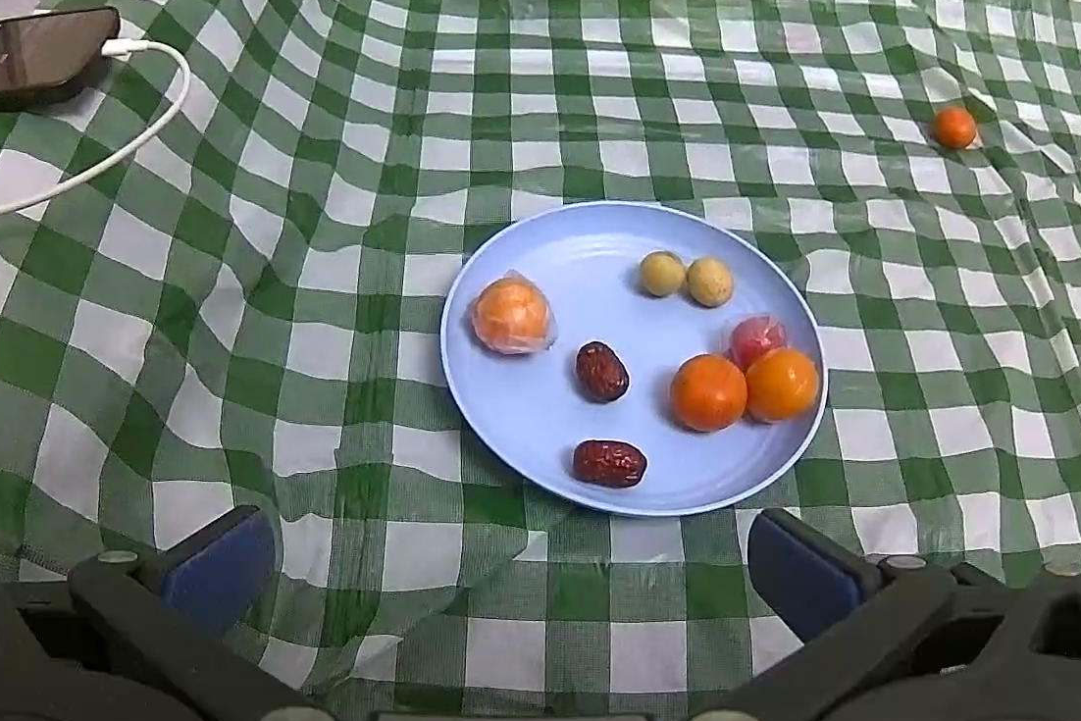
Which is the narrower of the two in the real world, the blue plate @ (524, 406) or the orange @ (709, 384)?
the orange
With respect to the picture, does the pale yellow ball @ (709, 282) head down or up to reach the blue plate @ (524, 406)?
down
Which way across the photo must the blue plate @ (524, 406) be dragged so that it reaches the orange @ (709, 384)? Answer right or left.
right
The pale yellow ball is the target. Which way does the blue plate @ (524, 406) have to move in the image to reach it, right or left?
right
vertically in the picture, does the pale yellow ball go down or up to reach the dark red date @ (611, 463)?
down
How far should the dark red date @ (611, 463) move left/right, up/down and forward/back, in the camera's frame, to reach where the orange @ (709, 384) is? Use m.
0.048 m to the right; 0.034 m up; 0.016 m forward
